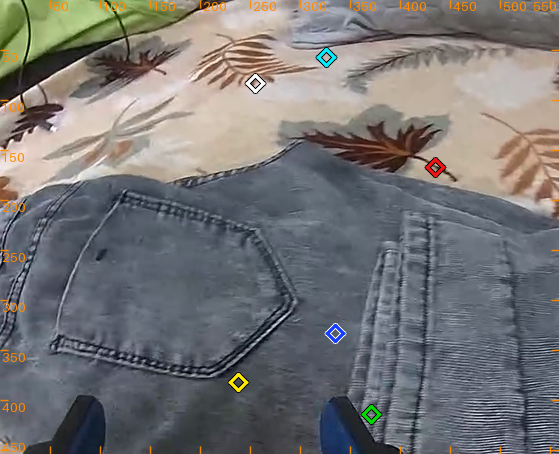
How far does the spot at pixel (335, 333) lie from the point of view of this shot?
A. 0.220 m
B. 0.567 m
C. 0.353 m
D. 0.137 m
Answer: A
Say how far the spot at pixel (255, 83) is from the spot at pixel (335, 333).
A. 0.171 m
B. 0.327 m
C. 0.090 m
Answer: B
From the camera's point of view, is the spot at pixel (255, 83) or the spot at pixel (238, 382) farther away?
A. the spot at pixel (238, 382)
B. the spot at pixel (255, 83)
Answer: B
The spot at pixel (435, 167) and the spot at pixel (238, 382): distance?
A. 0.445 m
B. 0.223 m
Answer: B
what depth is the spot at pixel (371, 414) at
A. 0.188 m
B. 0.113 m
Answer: A
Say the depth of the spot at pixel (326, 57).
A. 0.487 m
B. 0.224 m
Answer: A
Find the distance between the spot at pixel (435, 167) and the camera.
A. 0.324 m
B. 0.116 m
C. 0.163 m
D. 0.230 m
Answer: A
